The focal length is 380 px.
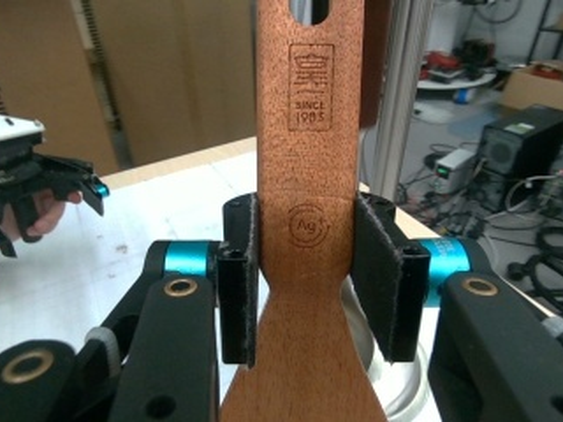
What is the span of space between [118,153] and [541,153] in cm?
204.7

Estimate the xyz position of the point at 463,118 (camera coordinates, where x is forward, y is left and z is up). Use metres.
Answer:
(2.481, -1.161, 0.591)

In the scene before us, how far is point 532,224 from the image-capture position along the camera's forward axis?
5.251 ft

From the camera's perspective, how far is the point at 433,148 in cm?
216.8

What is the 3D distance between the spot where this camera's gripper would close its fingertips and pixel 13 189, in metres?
0.417

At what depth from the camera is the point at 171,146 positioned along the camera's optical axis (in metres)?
2.060

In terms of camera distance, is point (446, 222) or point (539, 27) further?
point (539, 27)

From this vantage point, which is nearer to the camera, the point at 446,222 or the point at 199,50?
the point at 446,222

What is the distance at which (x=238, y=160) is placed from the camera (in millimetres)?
749

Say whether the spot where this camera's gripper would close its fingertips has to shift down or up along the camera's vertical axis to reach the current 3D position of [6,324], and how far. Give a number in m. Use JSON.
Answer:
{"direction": "down", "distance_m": 0.128}

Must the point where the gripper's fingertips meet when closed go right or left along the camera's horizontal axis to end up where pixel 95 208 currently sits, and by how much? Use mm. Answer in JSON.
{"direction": "left", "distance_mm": 211}

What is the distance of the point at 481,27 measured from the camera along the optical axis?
3056 millimetres

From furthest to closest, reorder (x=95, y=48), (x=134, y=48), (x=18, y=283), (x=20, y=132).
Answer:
(x=95, y=48), (x=134, y=48), (x=18, y=283), (x=20, y=132)

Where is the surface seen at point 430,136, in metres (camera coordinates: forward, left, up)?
(2.293, -0.877, 0.443)

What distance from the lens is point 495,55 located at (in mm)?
3029

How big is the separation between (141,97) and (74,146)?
58.6cm

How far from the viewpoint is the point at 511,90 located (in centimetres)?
237.1

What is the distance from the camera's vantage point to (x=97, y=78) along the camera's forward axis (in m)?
2.298

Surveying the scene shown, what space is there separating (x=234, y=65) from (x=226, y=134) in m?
0.380

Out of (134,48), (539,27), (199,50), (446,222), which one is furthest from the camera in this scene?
(539,27)

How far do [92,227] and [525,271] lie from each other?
1350mm

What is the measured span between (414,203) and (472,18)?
223.0cm

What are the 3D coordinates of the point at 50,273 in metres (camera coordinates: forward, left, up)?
(0.504, 0.314, -0.085)

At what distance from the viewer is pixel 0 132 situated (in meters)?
0.372

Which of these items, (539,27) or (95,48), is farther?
(539,27)

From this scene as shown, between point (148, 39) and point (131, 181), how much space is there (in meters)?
1.300

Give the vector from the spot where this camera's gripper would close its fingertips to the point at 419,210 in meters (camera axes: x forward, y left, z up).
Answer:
(1.549, -0.585, 0.010)
